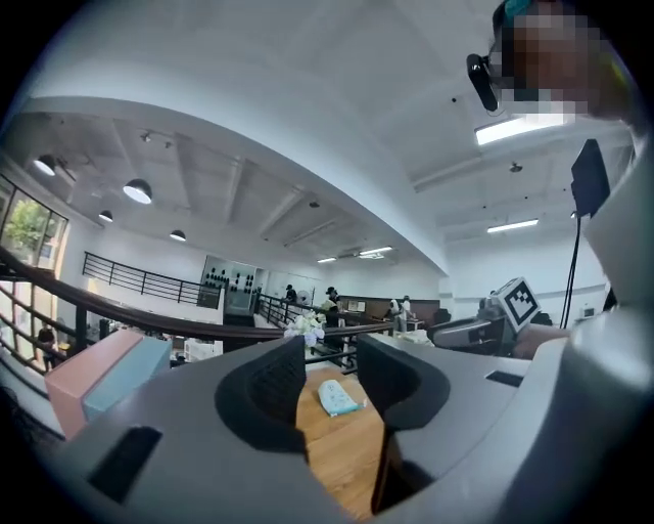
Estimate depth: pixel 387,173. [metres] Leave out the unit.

1.952

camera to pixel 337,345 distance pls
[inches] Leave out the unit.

99.0

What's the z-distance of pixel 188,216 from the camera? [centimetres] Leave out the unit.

441.2

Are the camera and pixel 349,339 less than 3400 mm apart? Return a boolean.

True

